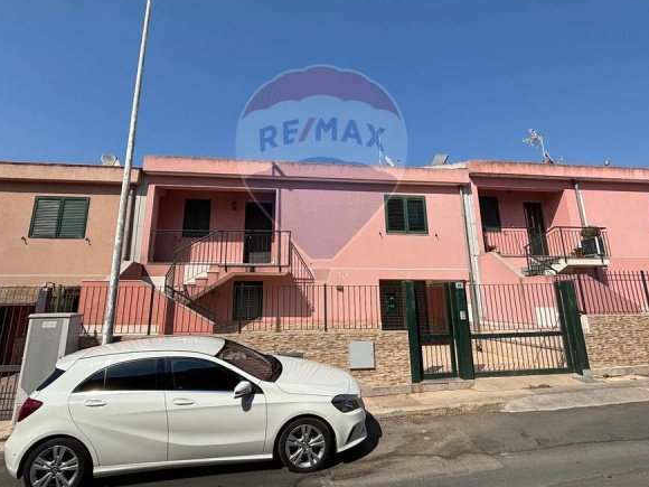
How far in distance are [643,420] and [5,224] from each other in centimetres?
1740

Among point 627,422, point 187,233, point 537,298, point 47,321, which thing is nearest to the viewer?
point 627,422

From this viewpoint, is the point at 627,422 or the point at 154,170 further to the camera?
the point at 154,170

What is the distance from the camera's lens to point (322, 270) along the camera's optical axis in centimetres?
1394

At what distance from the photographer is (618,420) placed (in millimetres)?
6303

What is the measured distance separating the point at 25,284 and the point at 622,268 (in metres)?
21.5

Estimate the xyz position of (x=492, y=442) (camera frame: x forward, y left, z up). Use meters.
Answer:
(5.53, -2.33, -2.74)

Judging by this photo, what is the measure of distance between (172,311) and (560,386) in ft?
30.4

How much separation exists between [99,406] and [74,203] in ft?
36.5

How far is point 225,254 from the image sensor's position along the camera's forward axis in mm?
14119

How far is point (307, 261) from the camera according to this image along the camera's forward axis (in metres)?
14.0

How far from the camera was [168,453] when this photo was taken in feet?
14.7

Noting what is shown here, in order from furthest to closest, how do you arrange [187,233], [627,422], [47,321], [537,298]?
[187,233] > [537,298] > [47,321] > [627,422]

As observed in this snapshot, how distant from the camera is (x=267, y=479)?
454 cm

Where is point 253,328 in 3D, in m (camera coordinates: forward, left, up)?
(13.02, 2.42, -2.83)

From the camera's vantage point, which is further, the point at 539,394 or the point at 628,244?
the point at 628,244

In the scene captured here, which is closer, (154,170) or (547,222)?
(154,170)

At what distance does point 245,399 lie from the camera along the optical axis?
4638 millimetres

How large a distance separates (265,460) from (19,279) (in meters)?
12.1

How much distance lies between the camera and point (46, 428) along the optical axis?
4275 mm

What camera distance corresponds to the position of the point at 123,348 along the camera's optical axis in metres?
4.97

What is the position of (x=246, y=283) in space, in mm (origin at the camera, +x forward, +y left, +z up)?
(13571, 2784, -1389)

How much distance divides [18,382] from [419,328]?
7.91 m
